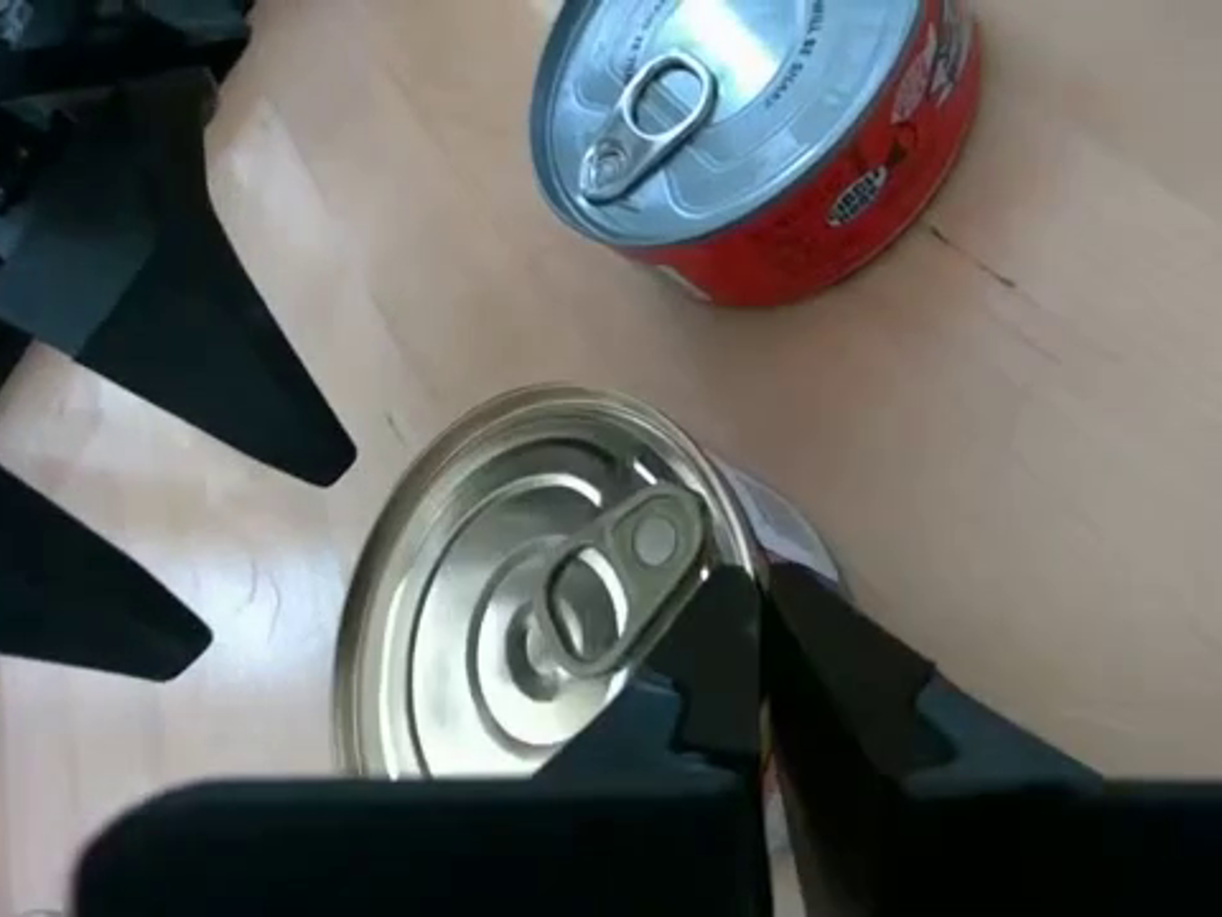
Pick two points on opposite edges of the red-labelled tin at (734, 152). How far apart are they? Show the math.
True size ≈ 8.5 cm
Edges: (533, 152), (958, 152)
Size in the image = 958 − 533 = 425 px
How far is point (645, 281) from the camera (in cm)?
18.9
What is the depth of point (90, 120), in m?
0.142
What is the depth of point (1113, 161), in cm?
13.7
